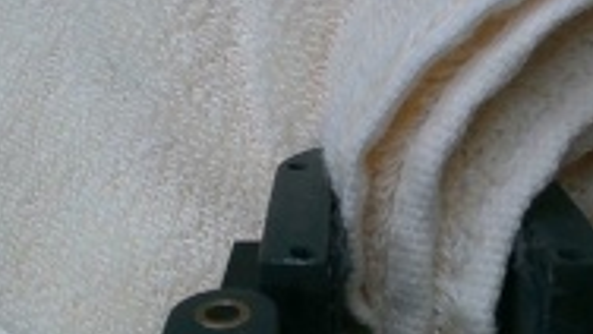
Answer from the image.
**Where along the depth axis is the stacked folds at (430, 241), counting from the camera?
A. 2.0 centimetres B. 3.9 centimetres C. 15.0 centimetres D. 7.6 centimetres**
D

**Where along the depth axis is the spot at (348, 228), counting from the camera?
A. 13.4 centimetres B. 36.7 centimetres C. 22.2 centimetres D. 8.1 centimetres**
D

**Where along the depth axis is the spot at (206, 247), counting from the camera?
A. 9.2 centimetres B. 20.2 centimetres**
A

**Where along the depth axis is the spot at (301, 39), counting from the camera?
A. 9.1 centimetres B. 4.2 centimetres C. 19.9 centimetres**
A

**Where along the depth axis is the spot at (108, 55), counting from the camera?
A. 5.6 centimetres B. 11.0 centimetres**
B

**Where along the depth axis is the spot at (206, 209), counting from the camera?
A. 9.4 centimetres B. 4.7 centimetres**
A

